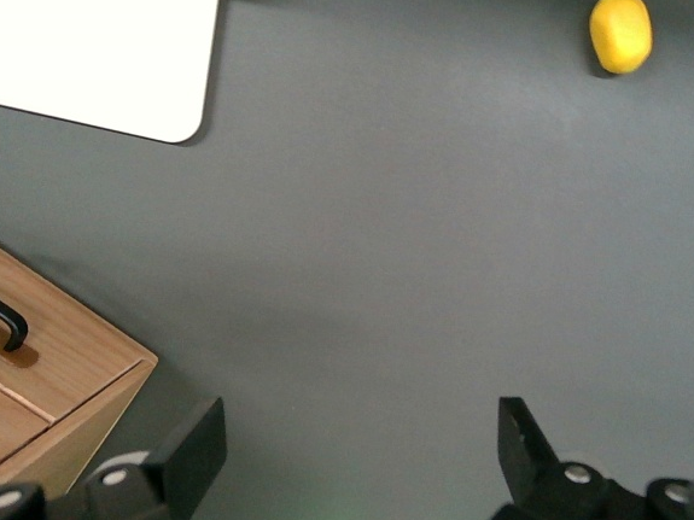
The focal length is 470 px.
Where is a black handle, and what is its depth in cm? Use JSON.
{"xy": [17, 327], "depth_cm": 44.2}
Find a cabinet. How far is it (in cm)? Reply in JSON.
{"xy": [53, 378], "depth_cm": 45.9}
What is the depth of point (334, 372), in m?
0.589
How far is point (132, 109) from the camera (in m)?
0.527
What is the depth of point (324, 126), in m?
0.530
